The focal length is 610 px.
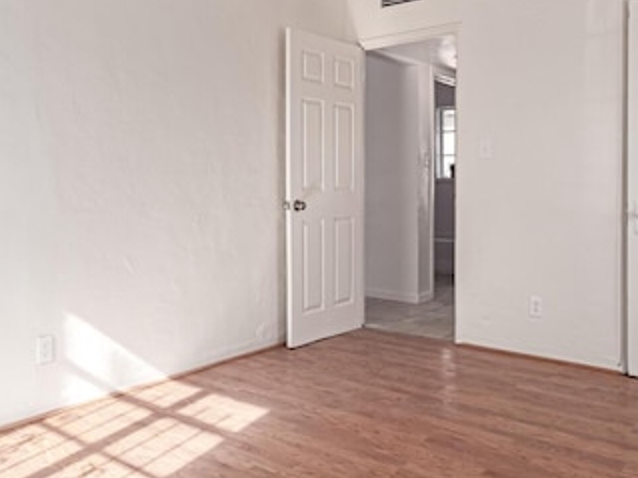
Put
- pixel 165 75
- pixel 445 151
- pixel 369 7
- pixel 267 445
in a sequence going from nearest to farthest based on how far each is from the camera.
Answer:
pixel 267 445 < pixel 165 75 < pixel 369 7 < pixel 445 151

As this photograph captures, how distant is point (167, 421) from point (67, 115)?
1523mm

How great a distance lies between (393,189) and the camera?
18.9 ft

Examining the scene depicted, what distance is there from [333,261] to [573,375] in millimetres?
1696

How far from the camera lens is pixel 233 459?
250 cm

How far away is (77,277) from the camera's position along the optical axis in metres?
2.95

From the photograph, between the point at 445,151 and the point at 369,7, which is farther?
the point at 445,151

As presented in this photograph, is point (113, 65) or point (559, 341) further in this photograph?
point (559, 341)

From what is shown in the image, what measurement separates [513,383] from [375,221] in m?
2.67

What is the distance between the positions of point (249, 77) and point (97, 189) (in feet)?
4.31

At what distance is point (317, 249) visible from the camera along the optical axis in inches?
168

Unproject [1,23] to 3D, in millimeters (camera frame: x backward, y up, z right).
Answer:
(-2577, 959, -1410)

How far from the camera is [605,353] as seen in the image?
370 centimetres

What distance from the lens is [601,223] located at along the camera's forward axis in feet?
12.0

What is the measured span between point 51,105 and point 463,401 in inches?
98.2

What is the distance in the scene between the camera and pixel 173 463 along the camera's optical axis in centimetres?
246

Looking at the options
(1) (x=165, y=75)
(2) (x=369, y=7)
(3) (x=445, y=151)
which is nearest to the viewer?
(1) (x=165, y=75)

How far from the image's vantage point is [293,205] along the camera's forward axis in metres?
4.03

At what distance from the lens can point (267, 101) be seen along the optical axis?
13.0 ft

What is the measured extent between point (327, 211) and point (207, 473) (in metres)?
2.28

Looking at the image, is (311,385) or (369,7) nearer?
(311,385)

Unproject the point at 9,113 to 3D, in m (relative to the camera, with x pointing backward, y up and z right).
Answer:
(-2.64, 0.57, -1.39)

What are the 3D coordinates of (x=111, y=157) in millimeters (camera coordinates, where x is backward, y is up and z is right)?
(-3056, 426, -1069)
